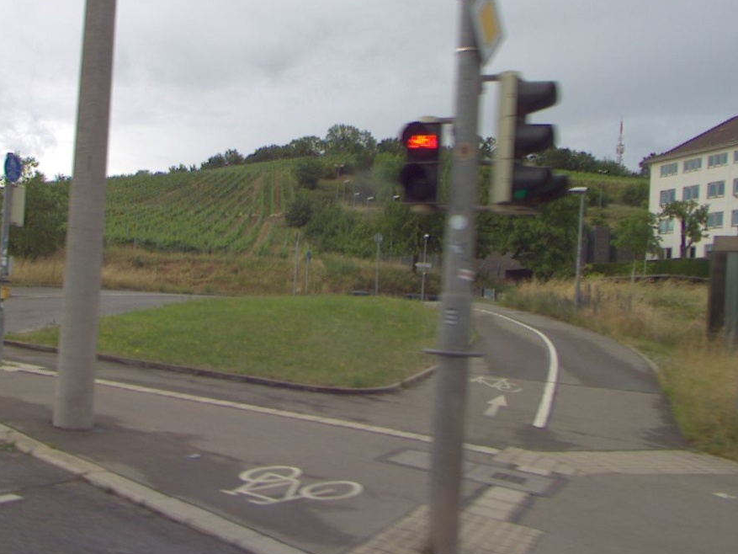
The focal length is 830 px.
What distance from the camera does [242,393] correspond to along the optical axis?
1170cm

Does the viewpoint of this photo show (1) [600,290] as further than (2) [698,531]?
Yes

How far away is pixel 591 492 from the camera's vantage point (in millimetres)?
8048

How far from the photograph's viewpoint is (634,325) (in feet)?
79.3

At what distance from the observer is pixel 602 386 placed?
14.6 metres

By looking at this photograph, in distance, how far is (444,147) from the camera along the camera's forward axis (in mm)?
5733

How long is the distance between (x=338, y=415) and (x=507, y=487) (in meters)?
3.07

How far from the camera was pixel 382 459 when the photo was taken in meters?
8.24

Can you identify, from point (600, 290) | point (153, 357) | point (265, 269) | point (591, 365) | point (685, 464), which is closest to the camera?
point (685, 464)

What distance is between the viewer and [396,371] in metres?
13.6

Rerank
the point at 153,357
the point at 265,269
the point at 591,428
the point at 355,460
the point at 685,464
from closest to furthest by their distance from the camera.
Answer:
the point at 355,460
the point at 685,464
the point at 591,428
the point at 153,357
the point at 265,269

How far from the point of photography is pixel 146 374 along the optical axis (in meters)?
12.6

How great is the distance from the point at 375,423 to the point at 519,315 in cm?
1902

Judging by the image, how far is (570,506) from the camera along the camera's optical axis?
738cm

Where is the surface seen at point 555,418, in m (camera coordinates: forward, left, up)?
(11.64, -2.42, -1.83)

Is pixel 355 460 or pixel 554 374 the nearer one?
pixel 355 460

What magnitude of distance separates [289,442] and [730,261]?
17.4 m

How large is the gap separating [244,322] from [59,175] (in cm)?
2424

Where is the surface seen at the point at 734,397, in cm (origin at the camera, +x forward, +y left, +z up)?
(1191, -469, -154)

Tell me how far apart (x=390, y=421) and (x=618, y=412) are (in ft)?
12.1

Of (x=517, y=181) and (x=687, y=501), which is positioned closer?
(x=517, y=181)

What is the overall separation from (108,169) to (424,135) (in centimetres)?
409

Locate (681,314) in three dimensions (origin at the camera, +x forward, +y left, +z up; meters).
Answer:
(31.36, -10.60, -1.30)
